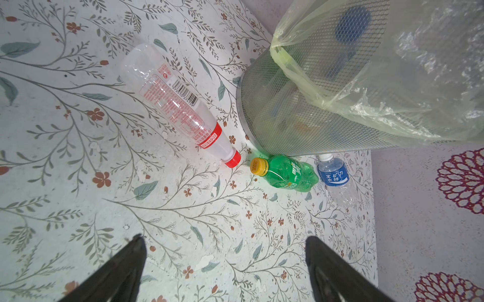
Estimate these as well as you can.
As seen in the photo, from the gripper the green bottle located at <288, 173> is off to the right.
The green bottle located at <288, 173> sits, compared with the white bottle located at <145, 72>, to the right in the photo.
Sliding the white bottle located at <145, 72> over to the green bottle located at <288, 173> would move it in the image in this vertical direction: down.
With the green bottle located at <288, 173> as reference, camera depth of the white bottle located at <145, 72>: closer.
